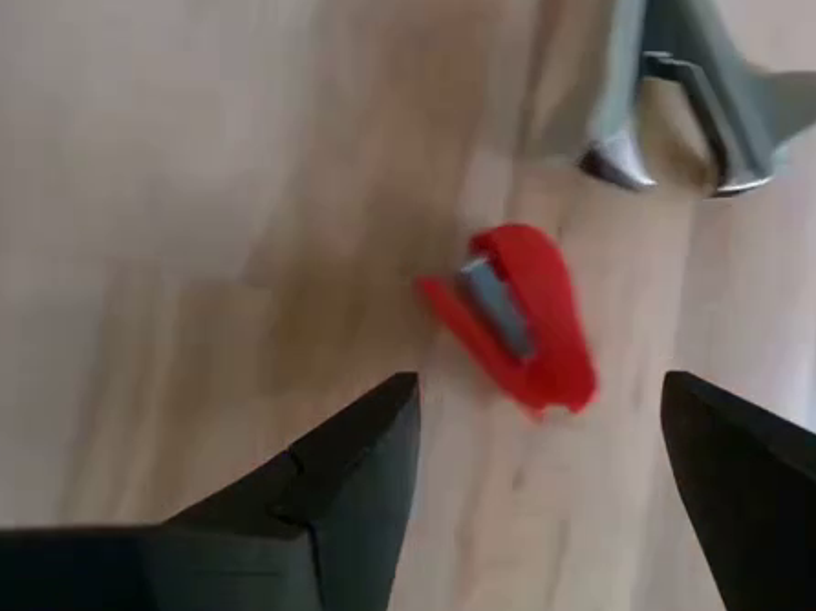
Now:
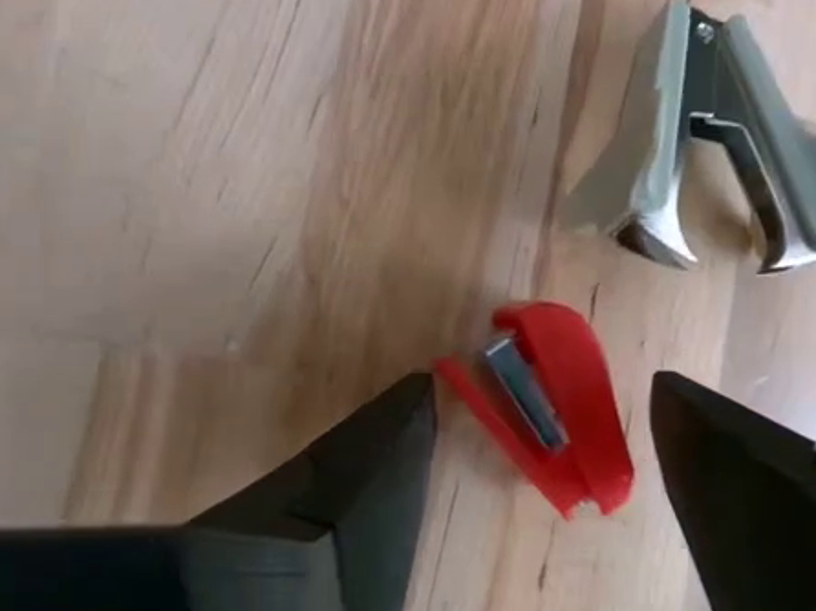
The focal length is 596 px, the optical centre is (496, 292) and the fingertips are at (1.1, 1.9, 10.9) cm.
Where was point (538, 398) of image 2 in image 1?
[510, 313]
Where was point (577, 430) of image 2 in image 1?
[545, 341]
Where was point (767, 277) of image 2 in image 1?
[719, 200]
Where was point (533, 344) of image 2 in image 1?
[506, 264]
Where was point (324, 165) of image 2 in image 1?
[312, 104]
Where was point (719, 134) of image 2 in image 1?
[675, 73]
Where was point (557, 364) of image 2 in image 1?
[528, 282]
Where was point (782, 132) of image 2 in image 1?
[728, 71]
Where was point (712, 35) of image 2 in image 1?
out of view
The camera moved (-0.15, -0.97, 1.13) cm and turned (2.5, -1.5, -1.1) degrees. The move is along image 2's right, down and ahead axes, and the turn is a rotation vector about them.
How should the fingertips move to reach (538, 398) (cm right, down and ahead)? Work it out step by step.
Match in image 1: (510, 313)
Lens distortion: small
With the camera's turn undone = (510, 313) rotated by (-2.5, 1.5, 1.1) degrees = (525, 340)
Shift in y = 340 − 398 = -58 px
Pixels from centre = 340 − 292 = 48 px
Depth = (focal length × move down − pixels from centre × move ahead) ÷ shift = (596 × (-0.97) − 48 × 1.13) ÷ (-58) = (-578.12 − 54.24) ÷ (-58) = -632.36 ÷ (-58) = 10.9 cm
Right of the camera = (x − centre x) × depth ÷ focal length = (538 − 496) × 10.9 ÷ 596 = 0.8 cm
Down from the camera = (y − centre y) × depth ÷ focal length = (398 − 292) × 10.9 ÷ 596 = 1.9 cm
Offset = (right, down, depth) − fingertips = (0.8, 1.9, 10.9) − (1.1, 1.9, 10.9) = (-0.3, 0.0, 0.0) cm
Between the fingers? yes
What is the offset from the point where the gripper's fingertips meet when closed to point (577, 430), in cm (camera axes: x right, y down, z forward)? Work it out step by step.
Match in image 1: (545, 341)
Lens distortion: small
With the camera's turn undone = (545, 341) rotated by (-2.5, 1.5, 1.1) degrees = (560, 369)
Shift in y = 369 − 430 = -61 px
Pixels from centre = 369 − 292 = 77 px
Depth = (focal length × move down − pixels from centre × move ahead) ÷ shift = (596 × (-0.97) − 77 × 1.13) ÷ (-61) = (-578.12 − 87.01) ÷ (-61) = -665.13 ÷ (-61) = 10.9 cm
Right of the camera = (x − centre x) × depth ÷ focal length = (577 − 496) × 10.9 ÷ 596 = 1.5 cm
Down from the camera = (y − centre y) × depth ÷ focal length = (430 − 292) × 10.9 ÷ 596 = 2.5 cm
Offset = (right, down, depth) − fingertips = (1.5, 2.5, 10.9) − (1.1, 1.9, 10.9) = (0.4, 0.6, 0.0) cm
Between the fingers? yes
